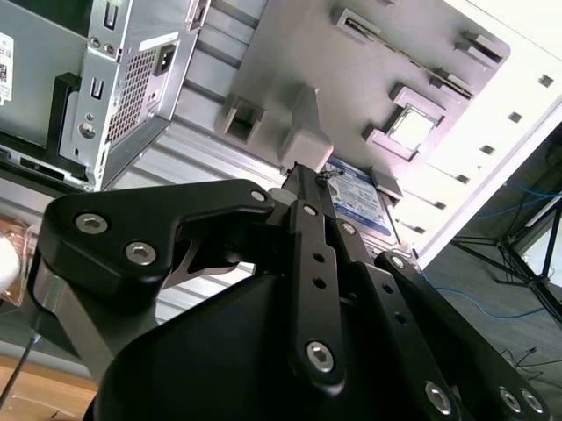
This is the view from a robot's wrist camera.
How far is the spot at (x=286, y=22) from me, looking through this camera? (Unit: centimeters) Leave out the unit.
31.0
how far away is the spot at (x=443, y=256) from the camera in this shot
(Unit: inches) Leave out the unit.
57.4
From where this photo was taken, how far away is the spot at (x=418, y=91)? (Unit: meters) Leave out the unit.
0.335
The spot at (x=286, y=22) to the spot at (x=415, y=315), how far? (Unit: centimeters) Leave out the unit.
28.9
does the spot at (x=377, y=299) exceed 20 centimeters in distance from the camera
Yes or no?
No.
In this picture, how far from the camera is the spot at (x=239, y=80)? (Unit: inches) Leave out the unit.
13.3
